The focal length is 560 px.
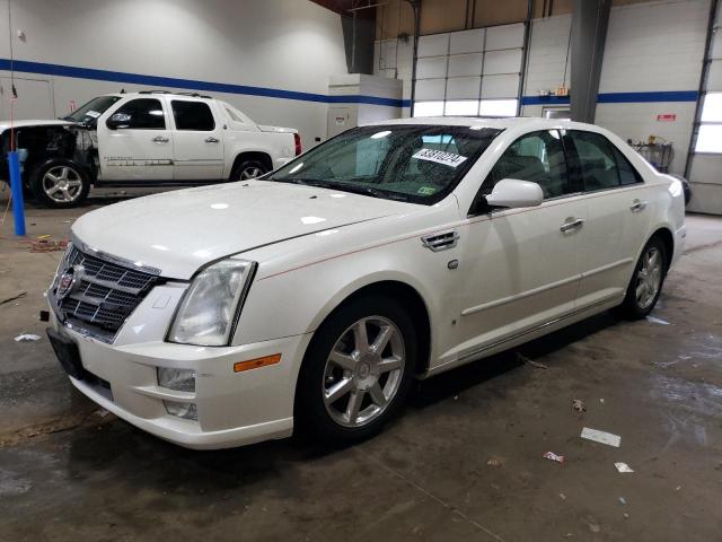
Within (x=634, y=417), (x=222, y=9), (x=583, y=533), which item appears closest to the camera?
(x=583, y=533)

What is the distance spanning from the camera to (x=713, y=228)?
410 inches

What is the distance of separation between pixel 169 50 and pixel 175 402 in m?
13.5

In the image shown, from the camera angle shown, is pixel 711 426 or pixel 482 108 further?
pixel 482 108

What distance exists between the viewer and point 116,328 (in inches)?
81.3

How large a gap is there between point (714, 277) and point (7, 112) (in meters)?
12.6

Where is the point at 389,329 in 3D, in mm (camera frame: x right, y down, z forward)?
(126, 254, 2465)

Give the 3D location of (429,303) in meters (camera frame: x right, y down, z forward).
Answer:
(0.31, 0.15, 2.56)

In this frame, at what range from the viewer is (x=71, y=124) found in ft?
26.9

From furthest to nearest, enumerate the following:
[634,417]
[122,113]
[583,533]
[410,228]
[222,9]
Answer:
[222,9]
[122,113]
[634,417]
[410,228]
[583,533]

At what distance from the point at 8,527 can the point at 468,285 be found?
2050 mm

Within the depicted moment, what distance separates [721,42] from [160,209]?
43.9ft

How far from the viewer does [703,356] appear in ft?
12.6

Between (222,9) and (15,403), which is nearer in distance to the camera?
(15,403)

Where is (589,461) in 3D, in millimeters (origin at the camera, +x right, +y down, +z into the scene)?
(1002, 834, 2475)

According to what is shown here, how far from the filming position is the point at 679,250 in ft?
15.1

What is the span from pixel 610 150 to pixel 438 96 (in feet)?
46.2

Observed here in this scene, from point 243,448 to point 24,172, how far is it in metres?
7.49

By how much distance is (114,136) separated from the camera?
8.48m

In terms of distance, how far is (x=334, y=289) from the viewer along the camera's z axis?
2.16 metres

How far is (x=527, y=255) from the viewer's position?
3.00 metres

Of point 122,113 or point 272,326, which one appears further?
point 122,113

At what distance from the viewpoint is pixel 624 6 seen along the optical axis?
43.3 ft
